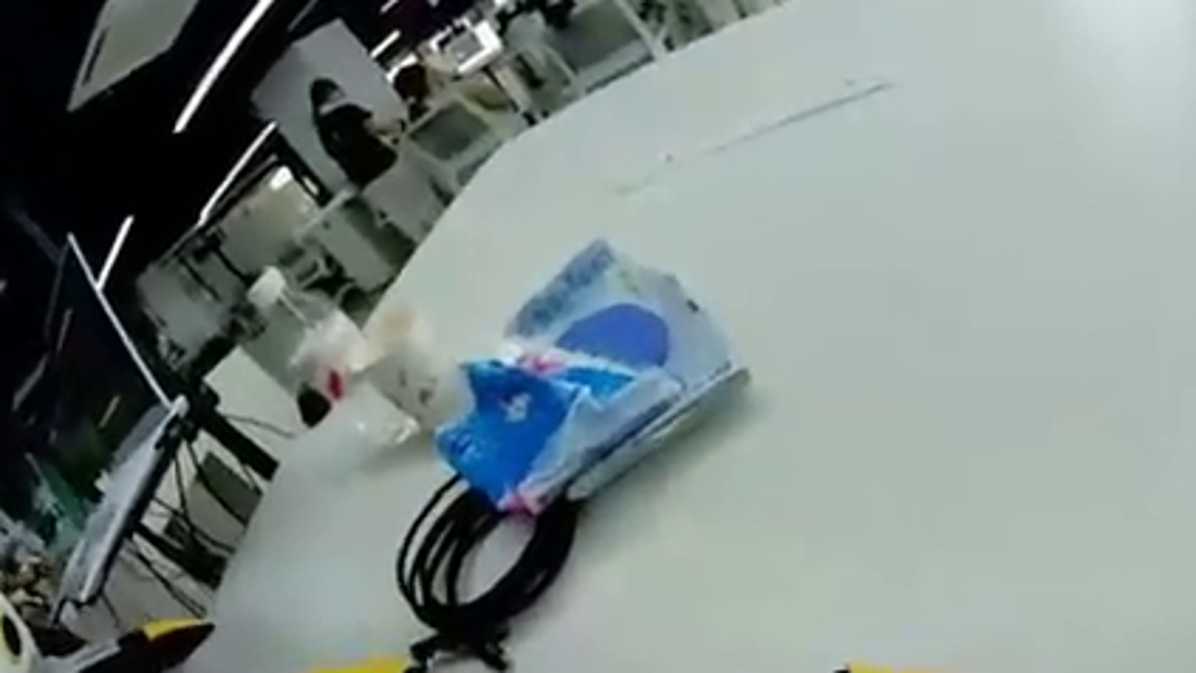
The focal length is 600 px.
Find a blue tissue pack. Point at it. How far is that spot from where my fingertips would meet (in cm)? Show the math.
Where the fingertips would meet: at (669, 633), depth ≈ 12.8 cm
Blue tissue pack: at (617, 357), depth ≈ 35.5 cm
Ahead = object depth − fingertip depth = 35.5 − 12.8 = 22.7 cm
Right of the fingertips ≈ -1.2 cm
Down from the fingertips ≈ -7.4 cm
Distance = √(ahead² + right² + down²) = √(22.7² + (-1.2)² + (-7.4)²) = 23.9 cm
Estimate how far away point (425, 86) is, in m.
2.442
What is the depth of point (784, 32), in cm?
72.0
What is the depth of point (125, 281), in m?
3.914
